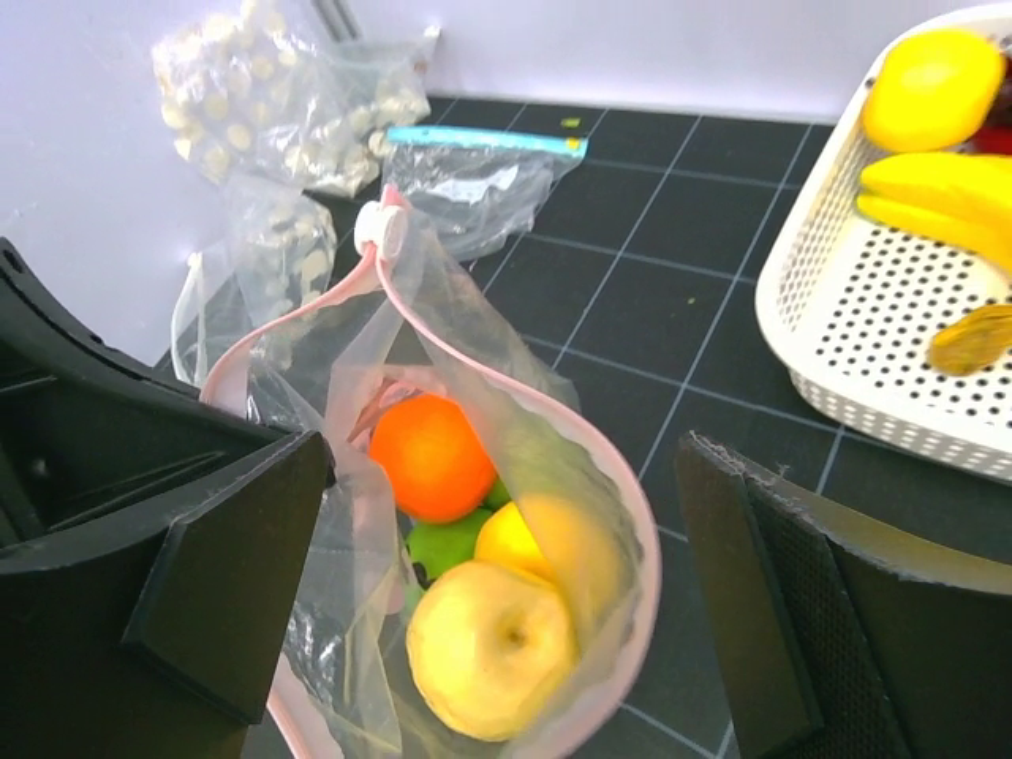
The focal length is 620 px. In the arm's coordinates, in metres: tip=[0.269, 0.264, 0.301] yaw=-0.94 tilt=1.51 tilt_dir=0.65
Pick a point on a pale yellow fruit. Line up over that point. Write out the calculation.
Pale yellow fruit: pixel (487, 649)
Where the gripper would land: (656, 678)
Offset right in the picture ≈ -0.044 m
Offset up in the picture ≈ -0.016 m (measured parallel to the ground, though from here the point appears above the landing spot)
Picture right, in the arm's axes = (cos(yaw), sin(yaw)) = (cos(-0.94), sin(-0.94)) = (0.590, -0.808)
Picture up, in the arm's axes = (-sin(yaw), cos(yaw)) = (0.808, 0.590)
Move = offset right · picture right + offset up · picture up = -0.044 · (0.590, -0.808) + (-0.016) · (0.808, 0.590) = (-0.039, 0.026) m
New position = tip + move = (0.269, 0.264) + (-0.039, 0.026) = (0.230, 0.290) m
Length of the move = √((-0.039)² + 0.026²) = 0.047 m
Lined up before the move (within 0.02 m)? 0.047 ≥ 0.02, so no
